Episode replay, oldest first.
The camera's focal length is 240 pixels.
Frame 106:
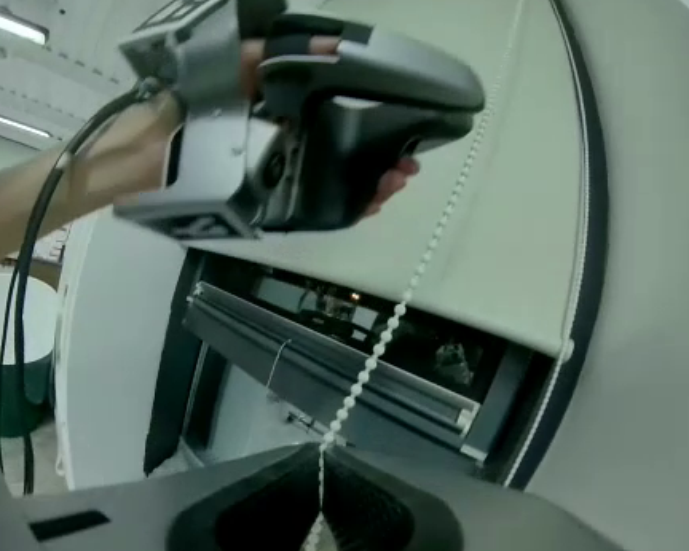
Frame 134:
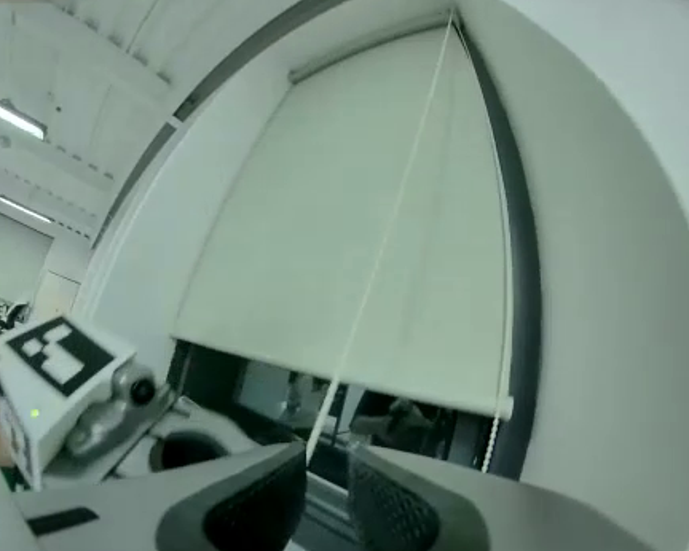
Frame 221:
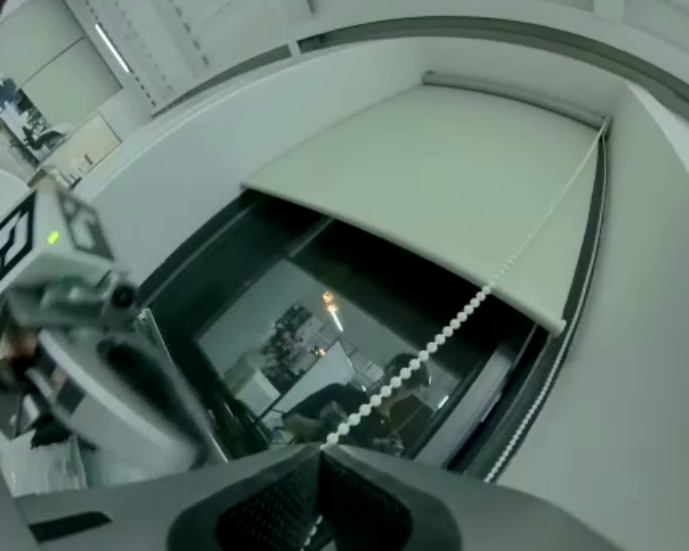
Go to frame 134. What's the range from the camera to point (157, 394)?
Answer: The depth is 113 mm.
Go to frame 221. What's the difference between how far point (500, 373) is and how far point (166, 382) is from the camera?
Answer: 172 mm.
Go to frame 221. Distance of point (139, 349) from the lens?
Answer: It's 118 mm away.
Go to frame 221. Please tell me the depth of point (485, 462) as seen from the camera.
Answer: The camera is 196 mm from point (485, 462).
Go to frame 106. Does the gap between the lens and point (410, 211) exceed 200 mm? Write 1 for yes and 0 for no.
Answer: 1
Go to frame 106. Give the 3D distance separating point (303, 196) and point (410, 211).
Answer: It comes to 212 mm.
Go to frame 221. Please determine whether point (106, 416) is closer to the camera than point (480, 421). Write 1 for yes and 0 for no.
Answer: 1
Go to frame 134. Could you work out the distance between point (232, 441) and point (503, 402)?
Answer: About 268 mm apart.
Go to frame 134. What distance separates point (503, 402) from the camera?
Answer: The camera is 216 mm from point (503, 402).
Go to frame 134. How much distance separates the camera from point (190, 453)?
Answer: 109 mm from the camera.
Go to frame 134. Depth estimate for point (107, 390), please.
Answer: About 85 mm from the camera.
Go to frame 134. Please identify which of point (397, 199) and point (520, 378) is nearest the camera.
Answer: Should be point (520, 378).
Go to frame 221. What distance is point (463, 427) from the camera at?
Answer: 255 mm or so.
